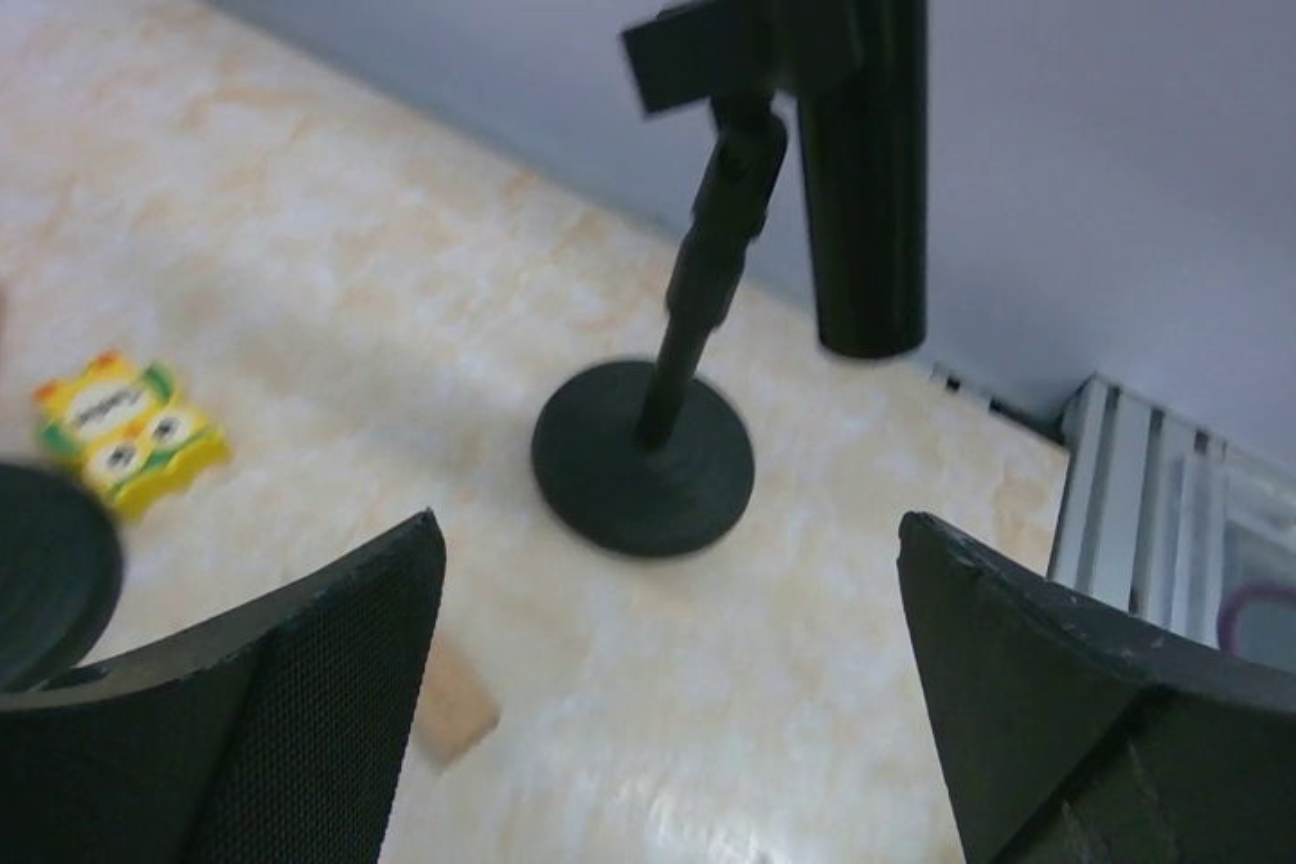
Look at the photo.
Prompt: Would the black microphone get closer to the centre if the camera's view shifted left?
Response: No.

Prompt: Is the black microphone's center x pixel coordinate greater than the yellow toy's?
Response: Yes.

Prompt: Would the yellow toy be right of centre in a horizontally flipped copy of this image?
Response: Yes.

Prompt: If each object's y is its pixel distance from the top edge of the image, which is nearer zero, the black microphone or the yellow toy?
Response: The black microphone.

Prompt: Which wording, closer to or farther from, turns 'the yellow toy is ___ the lens than the black microphone' into a correct statement?
Response: Farther from.

